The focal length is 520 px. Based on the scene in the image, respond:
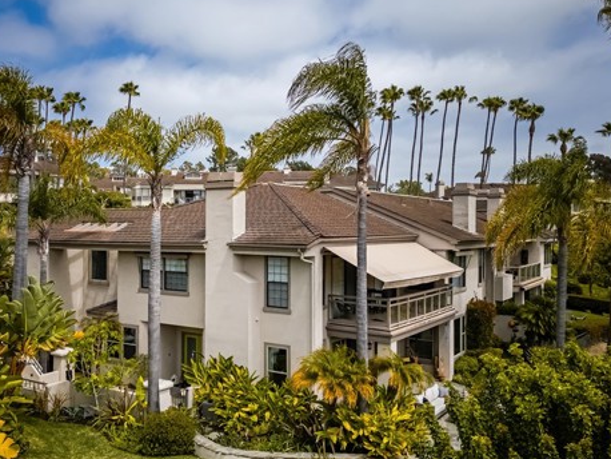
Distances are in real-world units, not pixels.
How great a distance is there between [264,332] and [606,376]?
15164mm

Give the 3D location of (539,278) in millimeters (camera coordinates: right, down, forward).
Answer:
(19139, 4014, 45048)

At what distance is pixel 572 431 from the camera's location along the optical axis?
932cm

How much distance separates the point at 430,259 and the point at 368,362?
10358 millimetres

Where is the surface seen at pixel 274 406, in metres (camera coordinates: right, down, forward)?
(-1.14, 6.31, 18.68)

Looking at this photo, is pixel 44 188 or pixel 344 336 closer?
pixel 344 336

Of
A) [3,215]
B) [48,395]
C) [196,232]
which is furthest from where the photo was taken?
[3,215]

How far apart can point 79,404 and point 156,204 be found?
381 inches

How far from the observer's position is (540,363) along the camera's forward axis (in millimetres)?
10493

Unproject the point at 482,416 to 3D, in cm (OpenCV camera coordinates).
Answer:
(329, 352, 1018)

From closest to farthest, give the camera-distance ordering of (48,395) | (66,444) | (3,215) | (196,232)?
1. (66,444)
2. (48,395)
3. (196,232)
4. (3,215)

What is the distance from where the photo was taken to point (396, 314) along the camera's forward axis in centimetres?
2335

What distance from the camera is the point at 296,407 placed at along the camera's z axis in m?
18.4

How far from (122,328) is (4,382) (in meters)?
14.4

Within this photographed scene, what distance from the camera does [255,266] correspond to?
2339 centimetres

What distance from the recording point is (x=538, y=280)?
44.3 m

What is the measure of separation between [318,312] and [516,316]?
1768 cm

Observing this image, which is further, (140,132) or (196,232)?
(196,232)

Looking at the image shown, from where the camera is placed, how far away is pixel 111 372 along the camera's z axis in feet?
67.9

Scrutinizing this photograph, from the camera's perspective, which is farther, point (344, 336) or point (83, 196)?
point (83, 196)

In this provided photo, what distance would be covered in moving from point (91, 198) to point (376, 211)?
663 inches

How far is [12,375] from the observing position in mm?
14096

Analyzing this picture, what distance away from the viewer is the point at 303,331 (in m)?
22.4
